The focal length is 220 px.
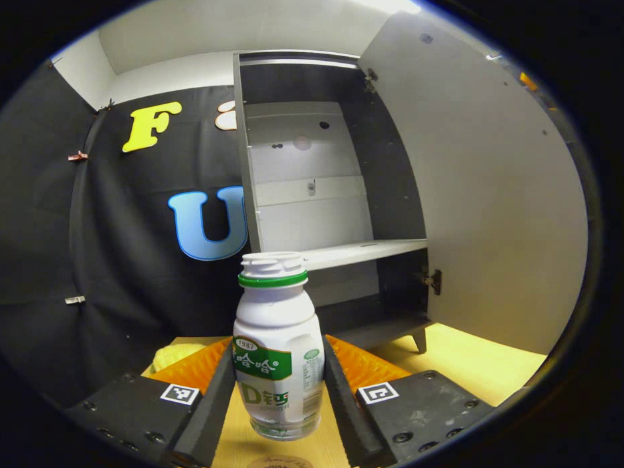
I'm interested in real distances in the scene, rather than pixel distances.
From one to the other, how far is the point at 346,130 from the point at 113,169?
3.252 feet

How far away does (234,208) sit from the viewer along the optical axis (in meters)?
0.753

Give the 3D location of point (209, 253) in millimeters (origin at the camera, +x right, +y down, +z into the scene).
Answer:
(-373, 83, 717)

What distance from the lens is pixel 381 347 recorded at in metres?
0.514

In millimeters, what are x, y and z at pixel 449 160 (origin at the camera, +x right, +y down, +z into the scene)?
(264, -152, 318)

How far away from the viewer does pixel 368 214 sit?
0.689m

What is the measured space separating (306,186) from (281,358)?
59.5cm

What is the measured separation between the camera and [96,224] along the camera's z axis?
21.30 inches

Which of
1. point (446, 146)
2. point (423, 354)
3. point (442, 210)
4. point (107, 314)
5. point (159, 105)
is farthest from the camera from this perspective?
point (159, 105)

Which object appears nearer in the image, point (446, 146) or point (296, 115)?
point (446, 146)

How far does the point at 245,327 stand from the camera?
3.98 inches

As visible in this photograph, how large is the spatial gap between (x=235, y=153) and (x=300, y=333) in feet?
2.858

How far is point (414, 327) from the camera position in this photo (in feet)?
1.275

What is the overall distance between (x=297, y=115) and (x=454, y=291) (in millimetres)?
757

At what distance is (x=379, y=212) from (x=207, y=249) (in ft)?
2.001

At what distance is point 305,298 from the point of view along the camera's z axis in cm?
11.6

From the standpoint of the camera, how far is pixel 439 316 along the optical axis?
37.2 cm

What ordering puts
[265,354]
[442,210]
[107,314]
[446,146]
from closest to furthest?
[265,354] < [446,146] < [442,210] < [107,314]

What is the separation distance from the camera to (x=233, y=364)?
0.104m

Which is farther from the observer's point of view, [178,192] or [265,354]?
[178,192]

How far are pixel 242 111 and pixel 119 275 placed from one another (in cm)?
81.8

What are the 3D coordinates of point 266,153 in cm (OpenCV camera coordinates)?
(-13.6, -29.1, 62.3)

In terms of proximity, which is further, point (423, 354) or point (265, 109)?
point (265, 109)
